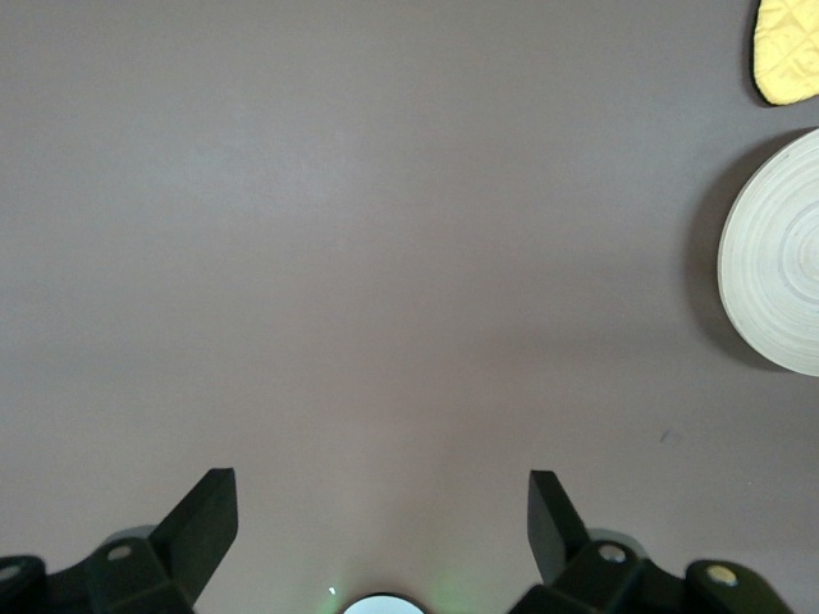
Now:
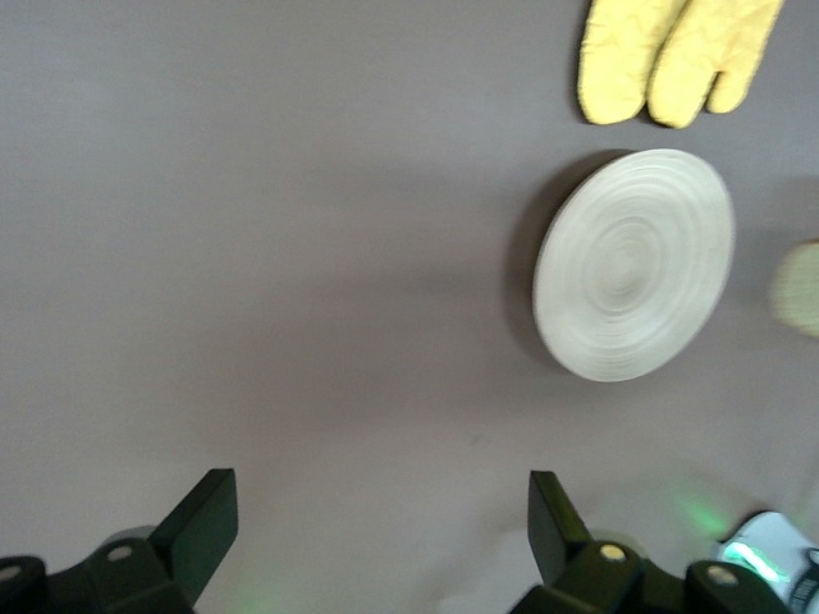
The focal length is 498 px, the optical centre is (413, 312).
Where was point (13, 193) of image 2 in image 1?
[295, 211]
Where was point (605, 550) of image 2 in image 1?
on the gripper
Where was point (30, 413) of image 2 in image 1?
[294, 373]
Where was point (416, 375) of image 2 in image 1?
[598, 361]
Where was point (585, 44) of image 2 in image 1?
[759, 30]
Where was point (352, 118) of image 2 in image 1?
[531, 131]
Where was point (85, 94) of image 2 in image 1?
[340, 138]
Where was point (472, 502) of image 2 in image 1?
[666, 504]
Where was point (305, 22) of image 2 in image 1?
[491, 62]
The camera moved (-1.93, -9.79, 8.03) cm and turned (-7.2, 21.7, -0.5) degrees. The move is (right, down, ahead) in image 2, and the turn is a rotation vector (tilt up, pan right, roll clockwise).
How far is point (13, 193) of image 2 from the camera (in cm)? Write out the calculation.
Same point in image 1: (295, 211)
Lens distortion: small
With the camera's turn undone = (295, 211) rotated by (7.2, -21.7, 0.5) degrees = (55, 114)
Disparity in y = 114 - 193 = -79 px
Pixels from centre = 114 - 312 = -198 px
Depth = (focal length * move down - pixels from centre * move ahead) / disparity = (498 * (-9.79) - (-198) * 8.03) / (-79) = (-4875.42 - (-1589.94)) / (-79) = -3285.48 / (-79) = 41.6 cm
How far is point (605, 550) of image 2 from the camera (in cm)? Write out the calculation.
Same point in image 1: it moves with the camera, so can't triangulate
Depth by eye ~ 10.5 cm
